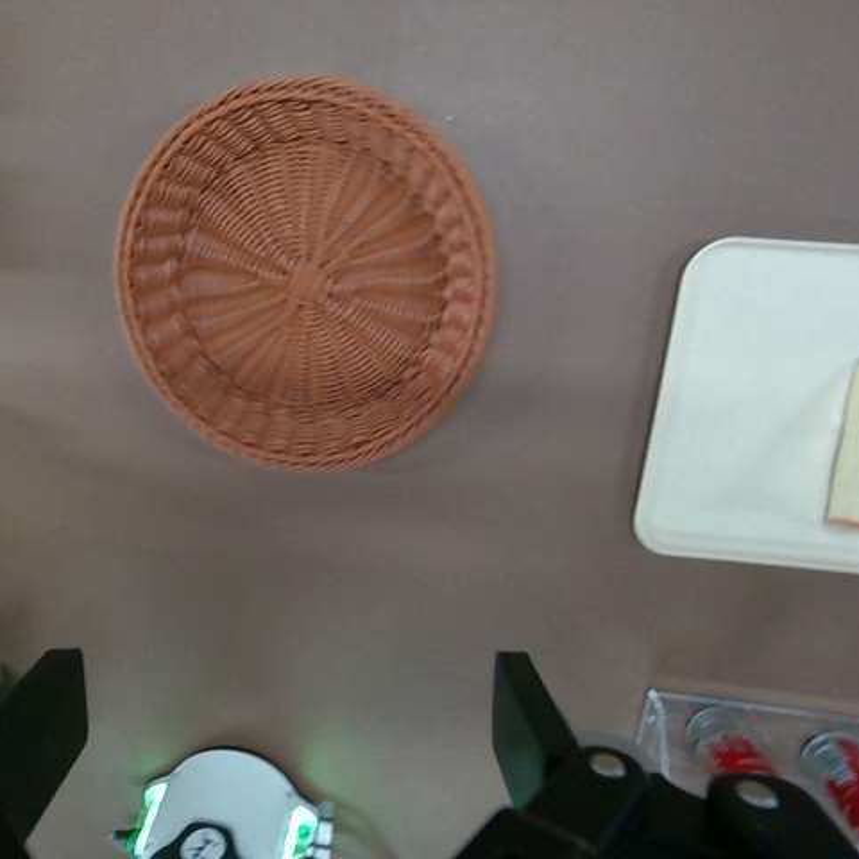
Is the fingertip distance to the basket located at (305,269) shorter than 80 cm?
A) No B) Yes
B
